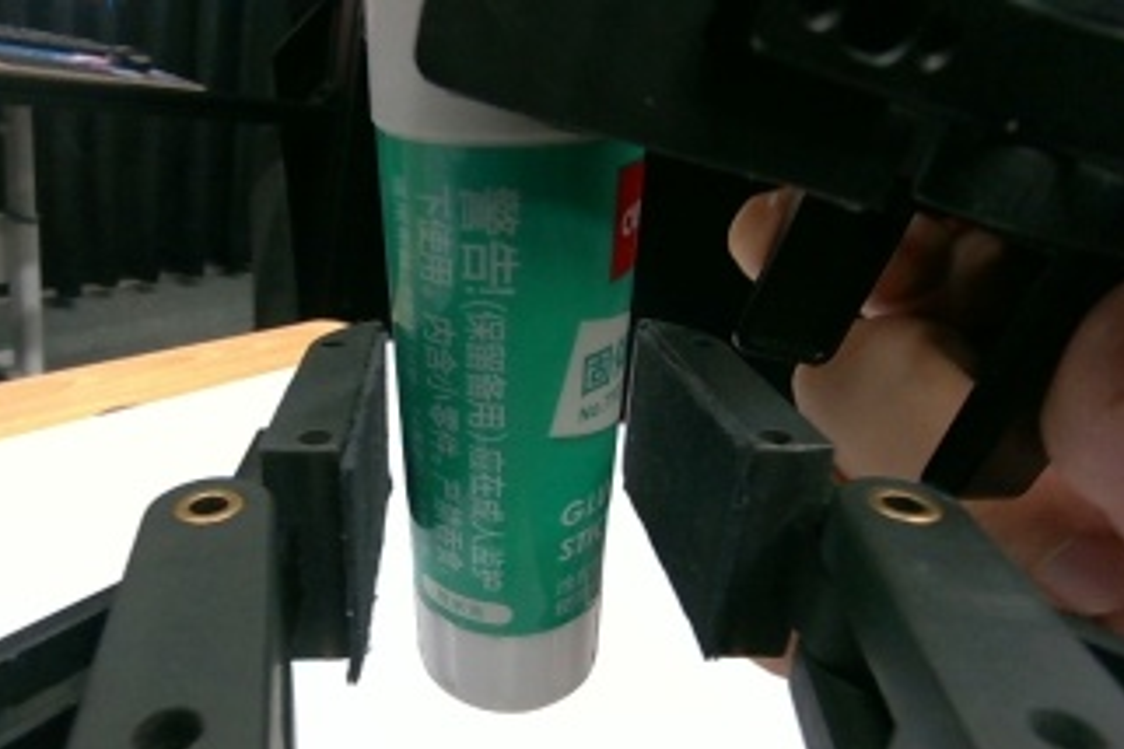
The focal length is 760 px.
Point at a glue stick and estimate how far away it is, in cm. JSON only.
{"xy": [509, 194], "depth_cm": 6.7}
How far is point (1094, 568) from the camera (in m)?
0.095
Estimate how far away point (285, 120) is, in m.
1.356
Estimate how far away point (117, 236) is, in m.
2.218
